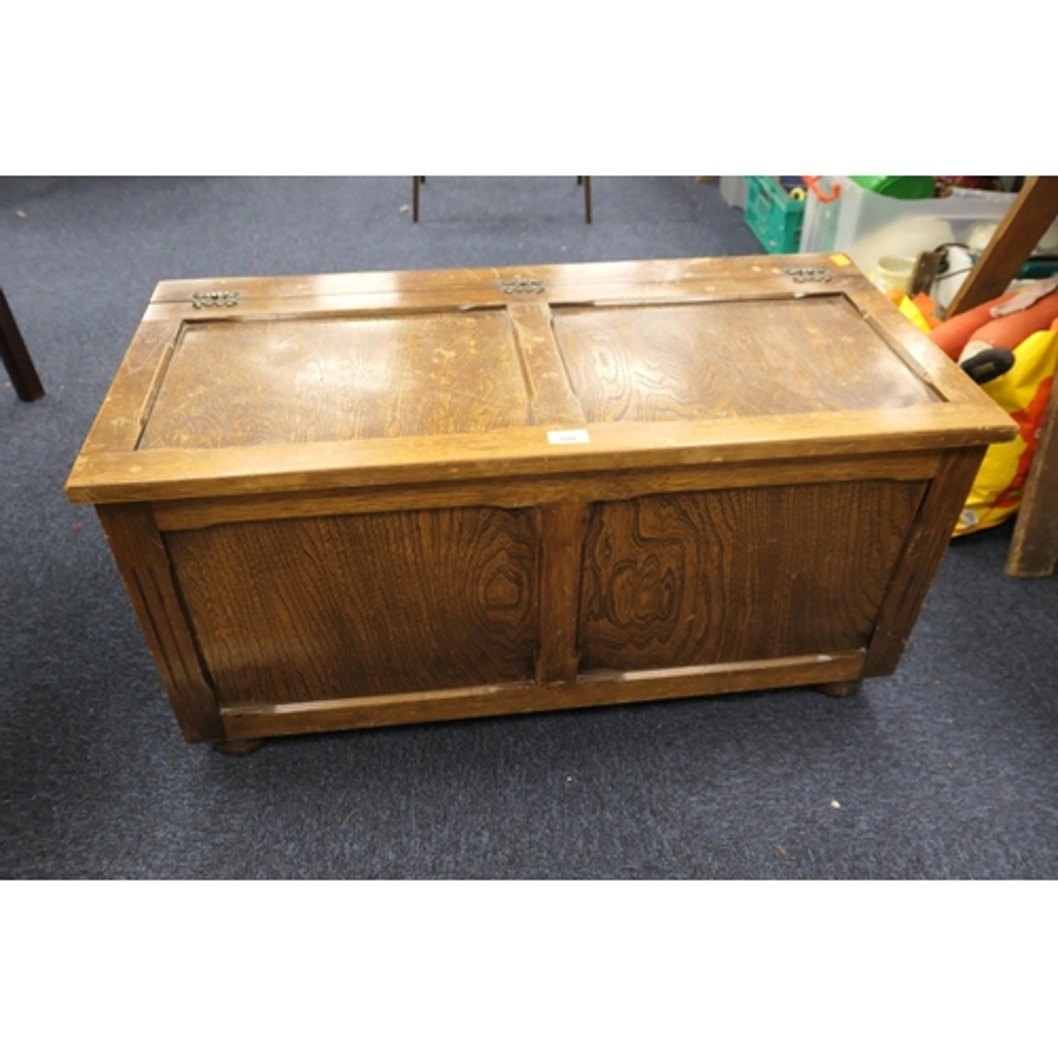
nearer the camera? the green plastic crate or the wooden blanket chest near (525, 489)
Format: JSON
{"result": "wooden blanket chest"}
Find the depth of the wood grain panel near (339, 379). Use feet. Format: JSON
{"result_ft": 4.3}
camera to the hinged lid near (513, 377) distance pls
Use feet. Format: JSON
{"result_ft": 4.4}
How far would I have to move to get from the wooden blanket chest near (525, 489) to the hinged lid near (513, 377) in a straight line, in feet? Format: JSON
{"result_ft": 0.5}
Say the depth of the point at (511, 233). Use feet. Format: JSON
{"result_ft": 8.6}
Distance of the point at (123, 836) from the lens, in feet? Format: JSON
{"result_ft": 4.5}
Estimate how far from the lens the point at (475, 384) is. Use feet. Format: JSON
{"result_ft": 4.3}
